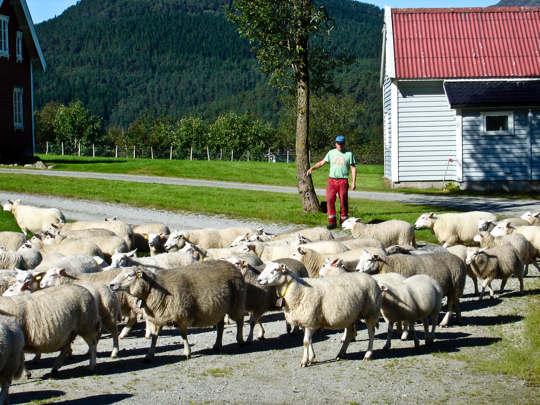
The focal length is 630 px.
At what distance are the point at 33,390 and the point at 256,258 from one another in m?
4.34

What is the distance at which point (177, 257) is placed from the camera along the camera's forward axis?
1067 centimetres

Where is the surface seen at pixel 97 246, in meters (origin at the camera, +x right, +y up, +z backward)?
(-3.25, -0.82, -11.75)

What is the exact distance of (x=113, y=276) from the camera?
9169 mm

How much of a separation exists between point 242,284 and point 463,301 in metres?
4.54

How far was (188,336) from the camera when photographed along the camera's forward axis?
31.0ft

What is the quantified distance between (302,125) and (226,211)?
11.5 ft

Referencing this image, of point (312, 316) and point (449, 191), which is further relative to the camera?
point (449, 191)

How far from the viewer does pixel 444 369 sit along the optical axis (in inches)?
286

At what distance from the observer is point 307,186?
60.7 ft

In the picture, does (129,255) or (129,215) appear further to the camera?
(129,215)

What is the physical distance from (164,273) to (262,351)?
1.70m

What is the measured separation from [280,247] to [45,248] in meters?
4.61

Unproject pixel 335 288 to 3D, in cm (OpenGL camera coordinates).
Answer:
(83, -108, -788)

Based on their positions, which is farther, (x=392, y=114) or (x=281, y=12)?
(x=392, y=114)

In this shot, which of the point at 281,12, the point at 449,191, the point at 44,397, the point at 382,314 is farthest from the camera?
the point at 449,191

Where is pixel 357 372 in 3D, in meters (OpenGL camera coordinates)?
(1.02, -1.97, -7.24)

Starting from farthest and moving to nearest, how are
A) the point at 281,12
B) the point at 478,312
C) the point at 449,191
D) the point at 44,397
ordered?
1. the point at 449,191
2. the point at 281,12
3. the point at 478,312
4. the point at 44,397

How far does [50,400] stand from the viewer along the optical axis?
21.4 feet

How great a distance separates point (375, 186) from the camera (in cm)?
2996

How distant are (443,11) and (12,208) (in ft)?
72.5

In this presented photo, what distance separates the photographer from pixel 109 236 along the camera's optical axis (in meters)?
12.7

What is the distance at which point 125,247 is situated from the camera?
40.7ft
